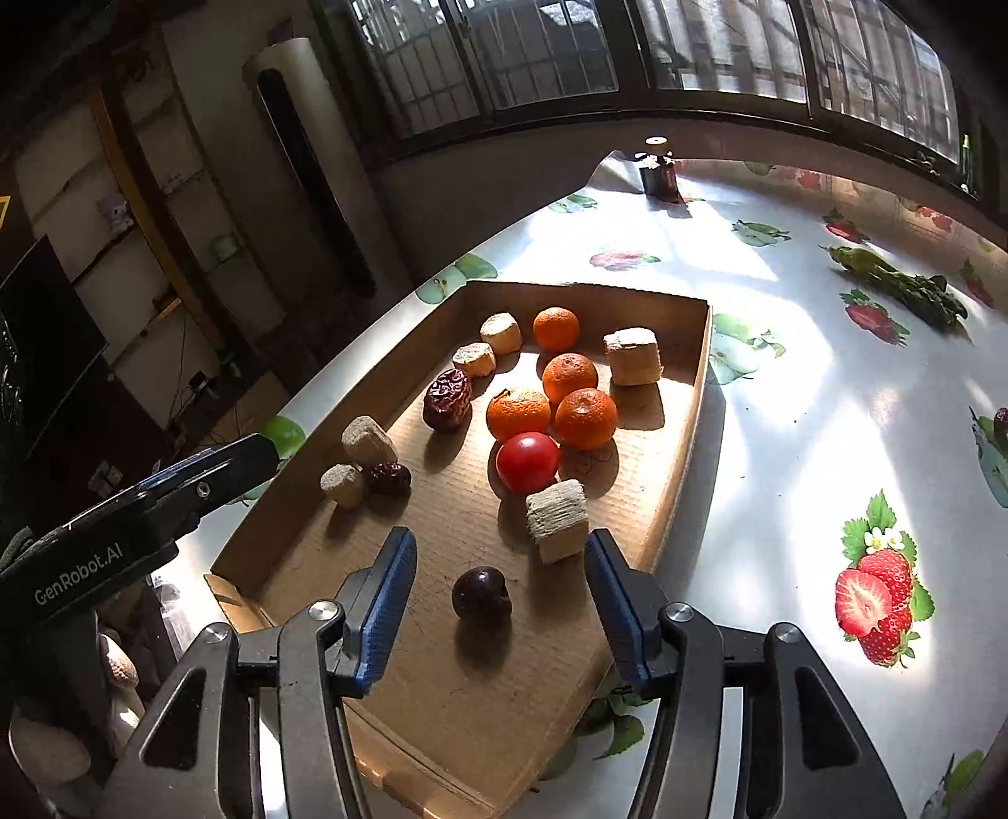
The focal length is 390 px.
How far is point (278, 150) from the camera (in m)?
1.21
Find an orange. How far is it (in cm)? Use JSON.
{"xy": [586, 422], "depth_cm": 19.1}
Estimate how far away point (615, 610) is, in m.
0.08
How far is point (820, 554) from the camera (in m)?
0.13
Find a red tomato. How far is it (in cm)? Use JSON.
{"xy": [530, 456], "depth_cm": 18.3}
